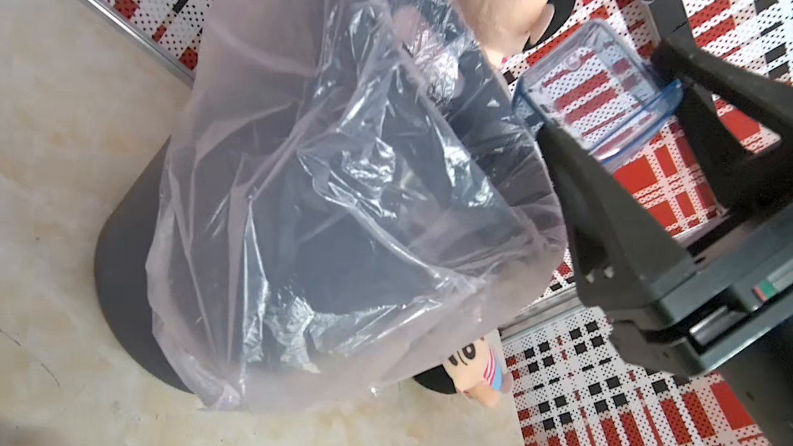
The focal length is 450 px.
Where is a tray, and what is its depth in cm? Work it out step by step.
Pixel: (594, 91)
Edges: (548, 56), (644, 144)
Size in pixels = √((644 − 548)² + (144 − 56)²) = 130 px
Physical size ≈ 5.7 cm
Depth = focal length × physical size / size in pixels = 450 × 5.7 / 130 = 19.7 cm
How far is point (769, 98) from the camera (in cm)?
16.9
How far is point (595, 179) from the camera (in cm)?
17.7
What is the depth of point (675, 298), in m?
0.153
